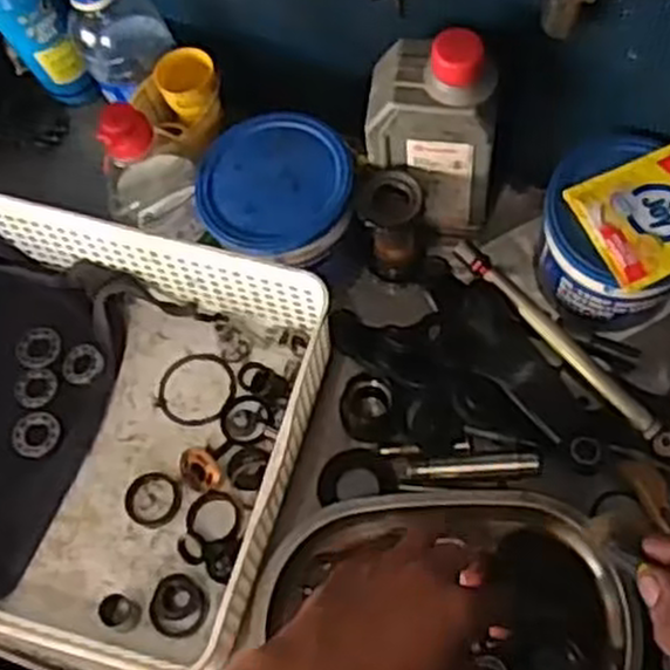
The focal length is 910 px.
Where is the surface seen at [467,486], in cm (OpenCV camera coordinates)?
(8.6, 9.7, 58.4)

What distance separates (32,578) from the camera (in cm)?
59.0

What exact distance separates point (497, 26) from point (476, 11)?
18mm

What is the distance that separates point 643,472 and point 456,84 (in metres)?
0.271

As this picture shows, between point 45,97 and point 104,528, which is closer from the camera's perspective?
point 104,528

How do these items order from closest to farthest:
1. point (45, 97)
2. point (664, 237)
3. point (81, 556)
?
point (664, 237), point (81, 556), point (45, 97)

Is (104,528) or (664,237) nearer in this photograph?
(664,237)

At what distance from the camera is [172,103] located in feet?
2.077

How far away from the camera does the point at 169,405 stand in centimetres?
63.5

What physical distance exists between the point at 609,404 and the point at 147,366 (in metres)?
0.317

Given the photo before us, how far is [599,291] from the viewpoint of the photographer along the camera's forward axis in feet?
1.855

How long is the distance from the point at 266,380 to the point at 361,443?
7.7 cm

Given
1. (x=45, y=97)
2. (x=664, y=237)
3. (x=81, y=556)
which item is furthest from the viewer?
(x=45, y=97)

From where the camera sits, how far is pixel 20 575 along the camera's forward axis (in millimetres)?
589

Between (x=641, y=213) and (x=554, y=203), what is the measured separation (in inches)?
2.11

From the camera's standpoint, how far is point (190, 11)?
64.1 centimetres

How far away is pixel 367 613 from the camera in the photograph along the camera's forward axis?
1.519 ft

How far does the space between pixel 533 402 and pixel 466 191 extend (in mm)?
148

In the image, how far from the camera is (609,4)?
496mm

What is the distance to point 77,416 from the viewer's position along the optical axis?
2.077ft

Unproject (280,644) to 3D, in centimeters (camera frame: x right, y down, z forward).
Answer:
(-2.5, 14.9, 45.2)

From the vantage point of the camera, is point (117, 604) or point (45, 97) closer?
point (117, 604)

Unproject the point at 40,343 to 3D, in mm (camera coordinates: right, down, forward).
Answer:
(-203, 5, 650)
